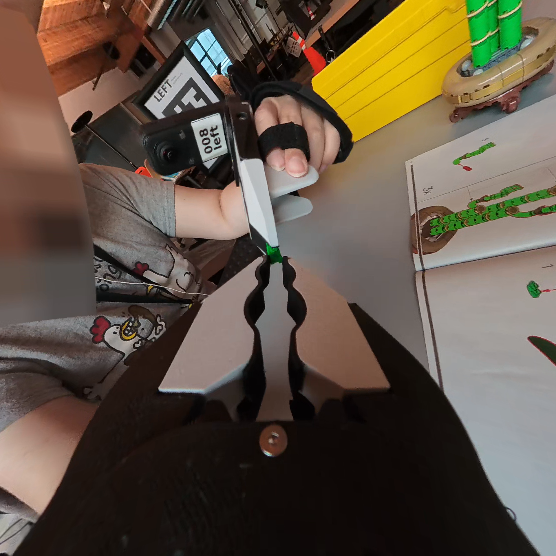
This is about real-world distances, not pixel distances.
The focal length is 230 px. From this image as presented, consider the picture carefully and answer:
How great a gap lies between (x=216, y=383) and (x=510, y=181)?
31.0 centimetres

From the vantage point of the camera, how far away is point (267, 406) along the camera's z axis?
25.3 centimetres

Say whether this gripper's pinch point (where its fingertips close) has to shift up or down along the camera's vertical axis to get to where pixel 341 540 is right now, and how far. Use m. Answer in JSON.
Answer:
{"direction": "down", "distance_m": 0.056}

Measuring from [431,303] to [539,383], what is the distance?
0.259 ft

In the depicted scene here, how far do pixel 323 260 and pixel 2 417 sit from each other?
1.267ft

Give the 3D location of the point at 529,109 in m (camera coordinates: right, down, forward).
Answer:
(0.275, -0.184, 0.255)

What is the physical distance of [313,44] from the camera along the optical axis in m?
1.384

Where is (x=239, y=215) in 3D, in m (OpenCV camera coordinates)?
(-0.074, -0.120, 0.446)

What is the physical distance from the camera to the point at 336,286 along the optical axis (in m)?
0.287

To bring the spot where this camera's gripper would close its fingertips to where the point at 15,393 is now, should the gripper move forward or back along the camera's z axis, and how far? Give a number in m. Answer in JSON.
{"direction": "forward", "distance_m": 0.093}

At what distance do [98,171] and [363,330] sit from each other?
1.710 ft

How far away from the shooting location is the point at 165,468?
0.046 meters

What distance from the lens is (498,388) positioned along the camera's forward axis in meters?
0.153

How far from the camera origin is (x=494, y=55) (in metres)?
0.259

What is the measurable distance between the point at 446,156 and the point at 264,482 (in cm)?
38.0

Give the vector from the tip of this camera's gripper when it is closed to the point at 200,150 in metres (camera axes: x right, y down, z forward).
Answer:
(-0.077, -0.116, 0.083)

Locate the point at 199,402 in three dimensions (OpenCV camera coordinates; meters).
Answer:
(-0.021, 0.033, 0.062)

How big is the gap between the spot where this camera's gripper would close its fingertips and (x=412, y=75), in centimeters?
41.6

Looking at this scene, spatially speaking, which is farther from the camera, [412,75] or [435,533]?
[412,75]

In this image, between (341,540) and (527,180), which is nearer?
(341,540)

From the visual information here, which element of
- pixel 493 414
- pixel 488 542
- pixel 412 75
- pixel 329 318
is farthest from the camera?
pixel 412 75

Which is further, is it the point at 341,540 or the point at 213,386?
the point at 213,386

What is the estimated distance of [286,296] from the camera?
13.17 inches

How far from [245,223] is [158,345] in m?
0.410

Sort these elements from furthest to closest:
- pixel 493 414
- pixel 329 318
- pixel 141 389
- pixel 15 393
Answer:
pixel 15 393, pixel 493 414, pixel 329 318, pixel 141 389

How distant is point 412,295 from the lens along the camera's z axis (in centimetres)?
22.2

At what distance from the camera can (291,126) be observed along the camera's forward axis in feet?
0.568
